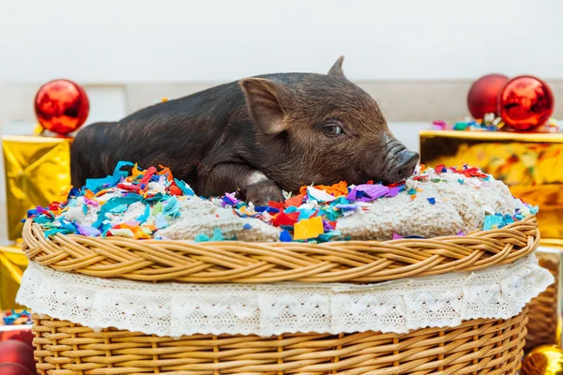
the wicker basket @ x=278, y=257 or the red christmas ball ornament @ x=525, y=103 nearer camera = wicker basket
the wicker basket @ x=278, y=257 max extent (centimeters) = 39
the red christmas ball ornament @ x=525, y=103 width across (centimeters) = 6
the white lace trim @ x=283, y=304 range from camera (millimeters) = 829
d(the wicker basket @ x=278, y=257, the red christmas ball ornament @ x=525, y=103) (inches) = 20
